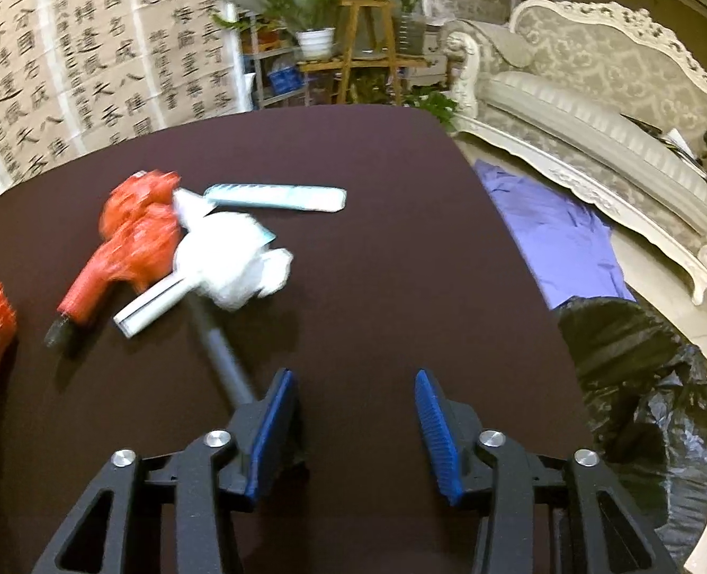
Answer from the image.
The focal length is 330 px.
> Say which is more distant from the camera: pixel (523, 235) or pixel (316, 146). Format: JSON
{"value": "pixel (523, 235)"}
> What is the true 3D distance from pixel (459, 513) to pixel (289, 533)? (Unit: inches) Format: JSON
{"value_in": 2.4}
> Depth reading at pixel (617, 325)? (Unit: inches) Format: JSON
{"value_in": 9.4}
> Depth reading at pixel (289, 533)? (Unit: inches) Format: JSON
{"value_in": 3.4}
